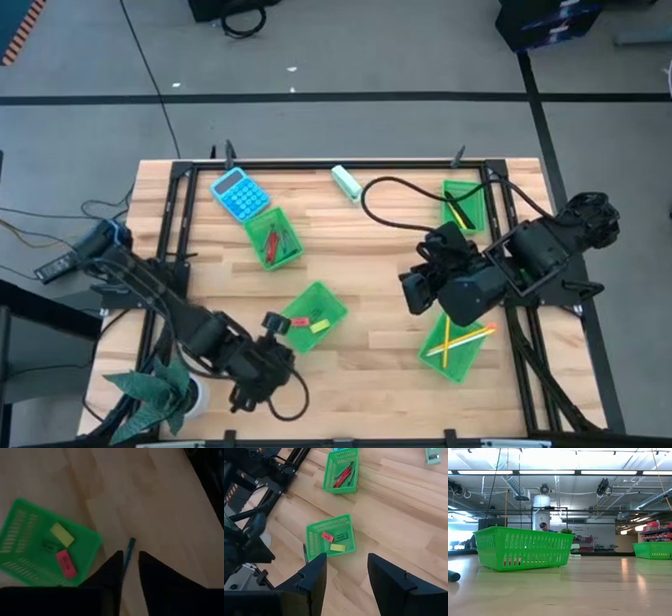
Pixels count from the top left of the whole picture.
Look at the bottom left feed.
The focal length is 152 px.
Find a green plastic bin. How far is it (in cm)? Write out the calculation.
Pixel: (17, 534)
Opposite edges: (0, 531), (88, 570)
Size in pixels = sqrt((88 - 0)^2 + (570 - 531)^2) = 96 px
Actual size ≈ 15.3 cm
Distance from the camera = focal length * actual size / size in pixels = 152 * 15.3 / 96 = 24.2 cm
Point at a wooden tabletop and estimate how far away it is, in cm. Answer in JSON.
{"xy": [165, 509], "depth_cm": 26.6}
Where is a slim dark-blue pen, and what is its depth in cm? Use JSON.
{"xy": [129, 551], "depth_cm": 26.7}
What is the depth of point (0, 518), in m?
0.302
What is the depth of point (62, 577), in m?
0.275
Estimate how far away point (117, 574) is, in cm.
6.9
